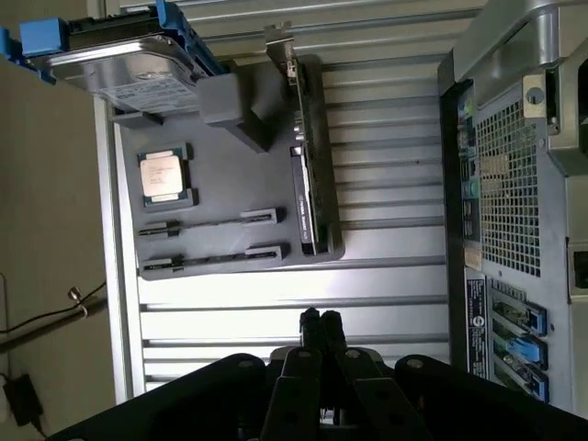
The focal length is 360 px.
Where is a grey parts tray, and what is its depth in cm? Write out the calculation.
Pixel: (235, 179)
Opposite edges: (128, 182), (330, 157)
Apparent span = sqrt((330 - 128)**2 + (182 - 157)**2) = 204 px
Actual span ~ 21.2 cm
Distance from the camera = focal length * actual span / apparent span = 360 * 21.2 / 204 = 37.4 cm
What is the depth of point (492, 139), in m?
0.266
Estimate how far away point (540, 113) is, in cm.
20.1
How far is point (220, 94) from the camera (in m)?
0.225
